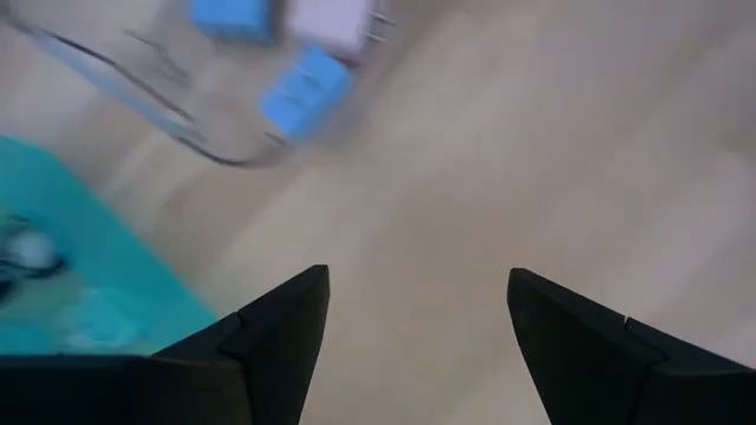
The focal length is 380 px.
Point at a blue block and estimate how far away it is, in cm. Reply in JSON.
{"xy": [313, 86], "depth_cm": 19.7}
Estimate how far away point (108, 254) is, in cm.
26.6
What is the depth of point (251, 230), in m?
0.263
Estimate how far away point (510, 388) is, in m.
0.262
